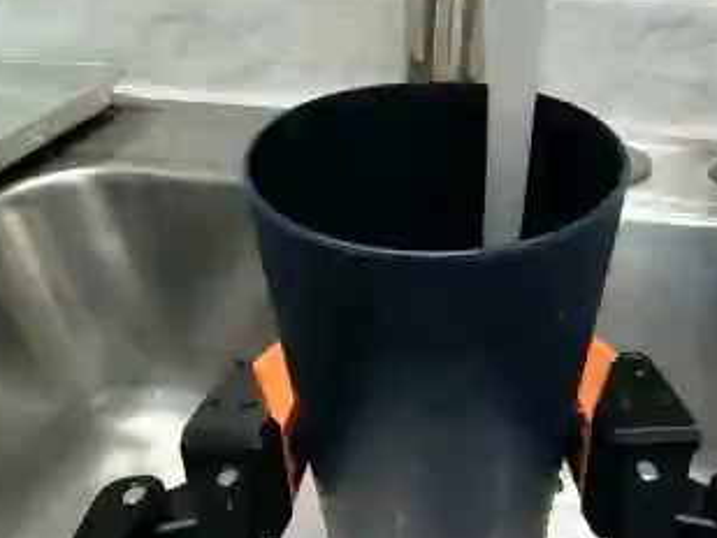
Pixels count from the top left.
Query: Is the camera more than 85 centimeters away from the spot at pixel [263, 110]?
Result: No.
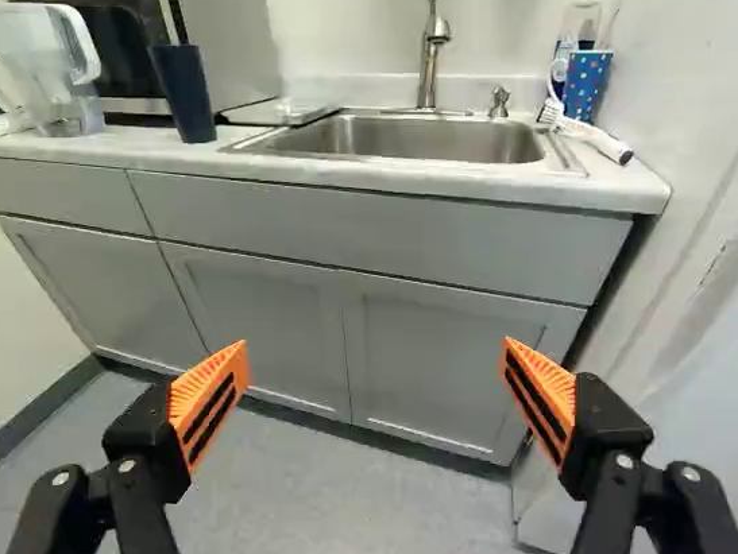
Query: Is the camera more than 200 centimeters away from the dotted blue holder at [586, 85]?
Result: No.
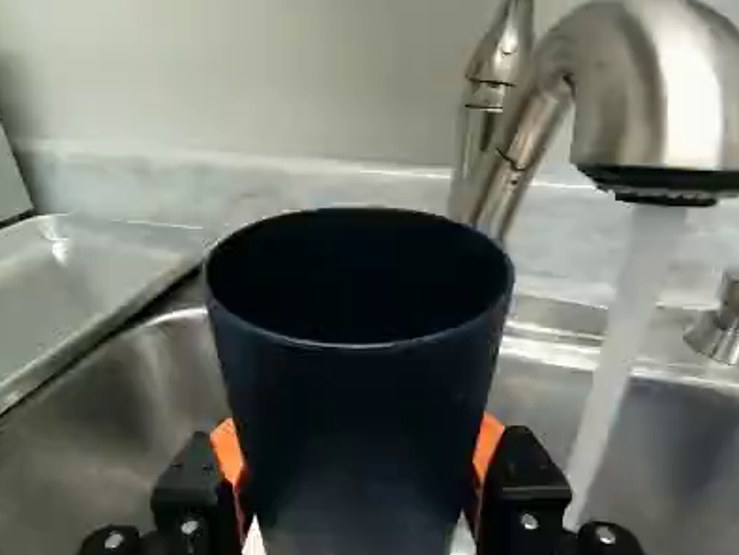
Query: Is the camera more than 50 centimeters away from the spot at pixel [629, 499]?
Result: No.
